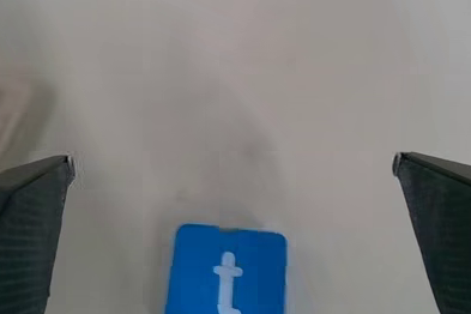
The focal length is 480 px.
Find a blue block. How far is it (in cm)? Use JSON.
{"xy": [225, 302], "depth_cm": 12.8}
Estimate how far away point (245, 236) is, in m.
0.136
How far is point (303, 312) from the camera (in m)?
0.132
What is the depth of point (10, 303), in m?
0.071
